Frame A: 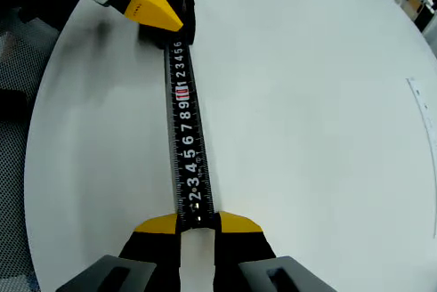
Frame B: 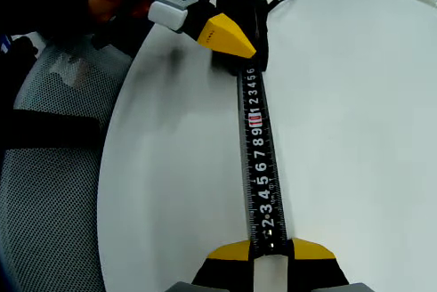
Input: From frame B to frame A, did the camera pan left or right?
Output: right
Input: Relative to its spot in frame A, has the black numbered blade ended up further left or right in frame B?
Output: right
